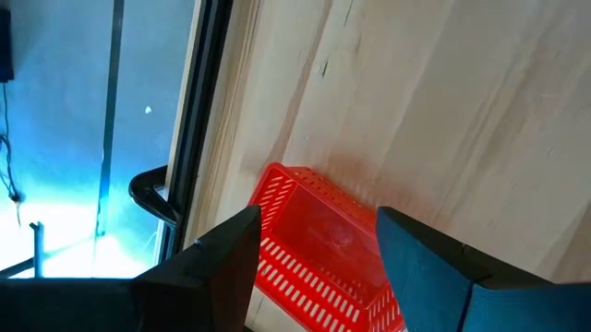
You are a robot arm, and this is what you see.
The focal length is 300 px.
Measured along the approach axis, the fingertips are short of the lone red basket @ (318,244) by 6.2 in.
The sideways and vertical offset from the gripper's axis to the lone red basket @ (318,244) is 0.4 in to the right and 4.6 in down.
